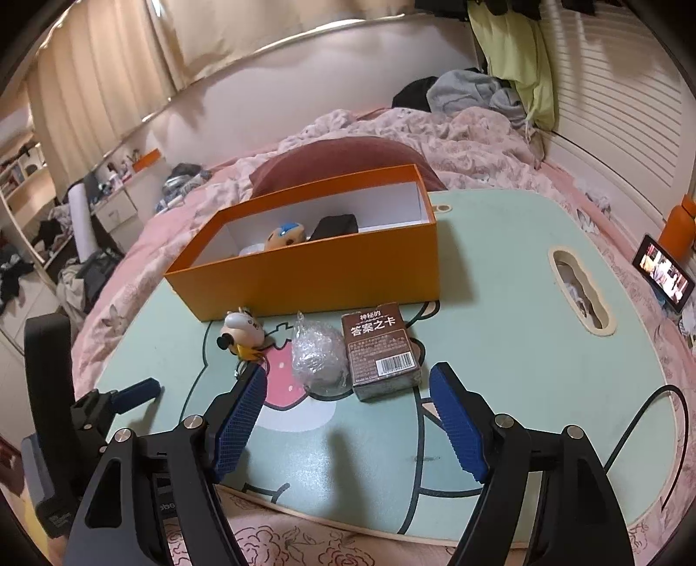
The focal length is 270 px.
Q1. How far is the spot at (160, 149) from where the picture was taken? Round it.
A1. 46 inches

Q2. Which is nearest the camera out of the barcode at (395, 363) and the mint-green lap table at (500, 279)?
A2. the barcode

Q3. Estimate the camera's range to the spot at (151, 391). Round it.
A3. 7 inches

Q4. Does the spot at (123, 351) sit beyond the 20 inches mark from the camera?
A4. no

Q5. Is the spot at (437, 73) less than 20 inches from the camera?
A5. no

